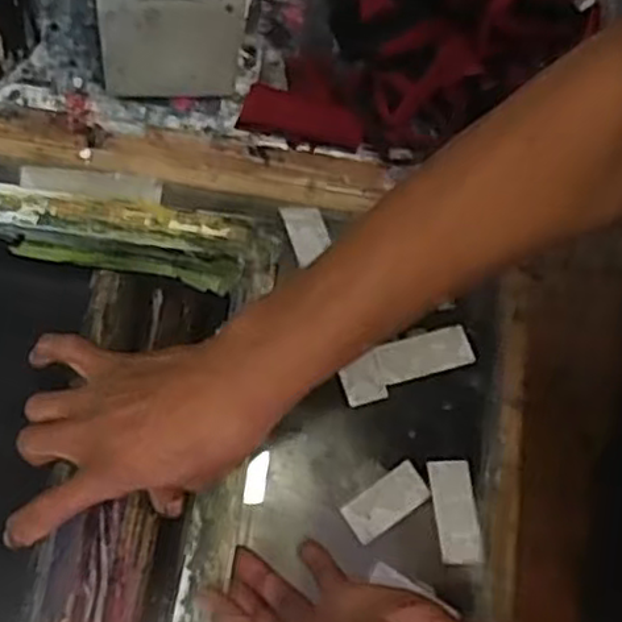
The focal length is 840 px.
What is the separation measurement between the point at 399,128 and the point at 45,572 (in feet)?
1.236

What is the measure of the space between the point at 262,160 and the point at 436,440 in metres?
0.225

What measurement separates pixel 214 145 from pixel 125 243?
0.368 ft

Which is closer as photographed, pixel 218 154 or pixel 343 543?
pixel 343 543

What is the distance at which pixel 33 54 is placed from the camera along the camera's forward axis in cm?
59.4

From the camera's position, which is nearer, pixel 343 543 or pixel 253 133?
pixel 343 543

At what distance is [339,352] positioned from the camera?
0.428 metres

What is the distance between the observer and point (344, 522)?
547 mm

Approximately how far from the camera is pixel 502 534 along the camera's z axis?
1.816 ft

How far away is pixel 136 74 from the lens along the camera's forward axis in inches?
22.22

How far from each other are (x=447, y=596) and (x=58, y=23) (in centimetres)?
47.9

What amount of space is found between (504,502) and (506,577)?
0.045m

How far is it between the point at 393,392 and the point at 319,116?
197 millimetres

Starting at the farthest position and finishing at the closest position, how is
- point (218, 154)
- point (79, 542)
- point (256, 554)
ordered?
point (218, 154)
point (256, 554)
point (79, 542)

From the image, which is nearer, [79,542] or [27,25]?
[79,542]

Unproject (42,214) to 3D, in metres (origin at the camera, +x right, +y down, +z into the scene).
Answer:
(-0.173, -0.063, 0.522)

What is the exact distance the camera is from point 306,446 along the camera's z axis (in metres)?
0.557

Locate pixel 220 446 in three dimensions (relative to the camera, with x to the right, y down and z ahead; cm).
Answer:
(-4.6, 6.7, 42.0)

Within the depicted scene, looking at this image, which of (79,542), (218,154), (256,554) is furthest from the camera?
(218,154)

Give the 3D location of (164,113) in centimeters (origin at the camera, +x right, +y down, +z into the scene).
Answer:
(-10.7, -14.3, 59.9)

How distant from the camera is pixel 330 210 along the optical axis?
60.6 cm

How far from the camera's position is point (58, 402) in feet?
1.468

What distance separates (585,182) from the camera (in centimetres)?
40.6
